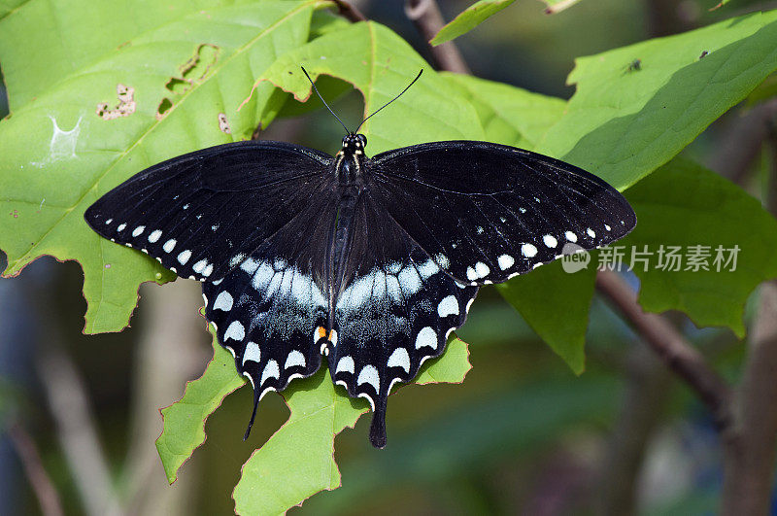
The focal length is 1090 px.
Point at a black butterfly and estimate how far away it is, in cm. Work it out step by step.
Pixel: (353, 245)
Endpoints: (100, 233), (632, 225)
Size in pixels = sqrt((632 - 100)^2 + (233 - 225)^2) = 532 px
Real size: about 9.2 cm
Depth = focal length * real size / size in pixels = 1090 * 9.2 / 532 = 18.8 cm
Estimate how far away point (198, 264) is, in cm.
18.8
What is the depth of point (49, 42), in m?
0.19
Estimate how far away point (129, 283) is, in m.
0.18
